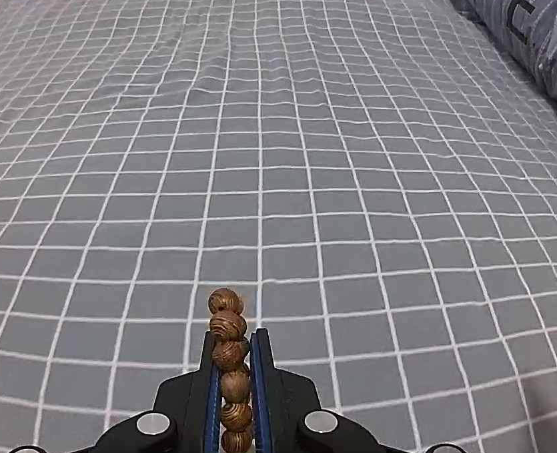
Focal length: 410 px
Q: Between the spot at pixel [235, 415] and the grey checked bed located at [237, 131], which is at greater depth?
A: grey checked bed located at [237, 131]
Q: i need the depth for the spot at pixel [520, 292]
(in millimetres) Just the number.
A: 327
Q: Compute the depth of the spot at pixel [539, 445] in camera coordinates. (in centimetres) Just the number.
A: 22.7
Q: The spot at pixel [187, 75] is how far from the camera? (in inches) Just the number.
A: 23.1
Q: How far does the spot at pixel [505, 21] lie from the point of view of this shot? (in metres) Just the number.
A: 0.701
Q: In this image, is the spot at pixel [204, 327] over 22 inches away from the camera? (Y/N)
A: N
